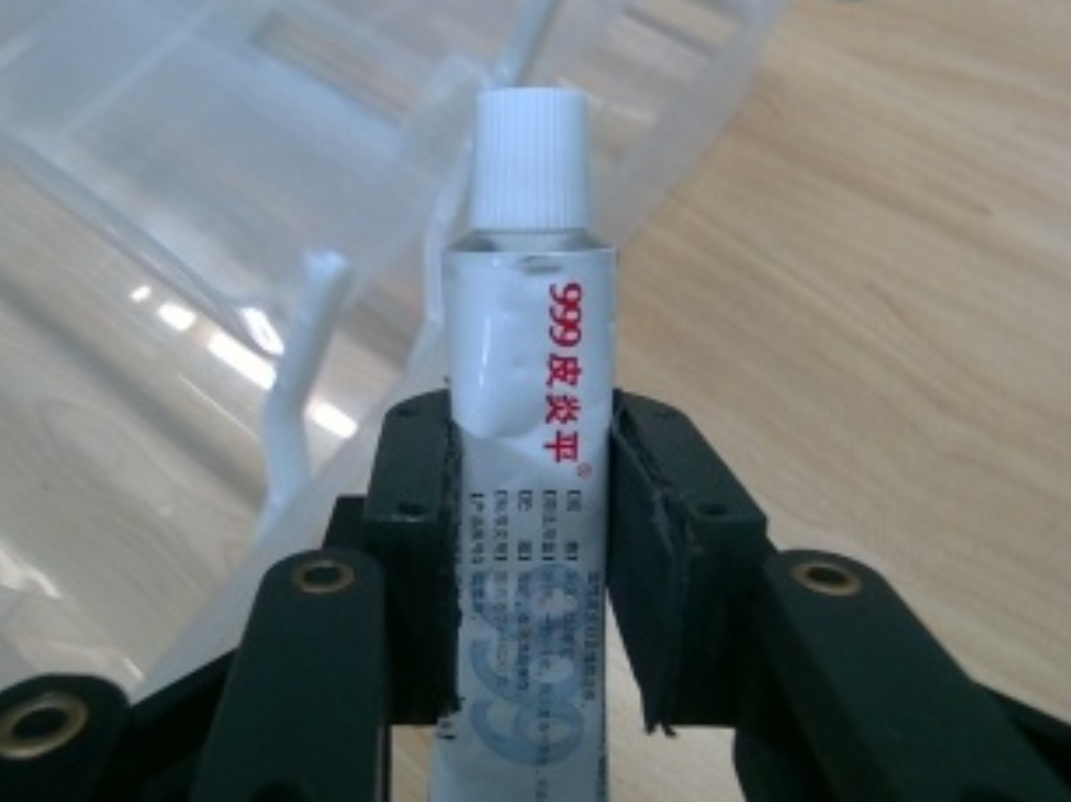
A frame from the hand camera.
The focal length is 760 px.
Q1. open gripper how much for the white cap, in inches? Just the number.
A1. 0.5

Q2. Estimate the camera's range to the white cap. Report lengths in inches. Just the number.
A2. 3.5

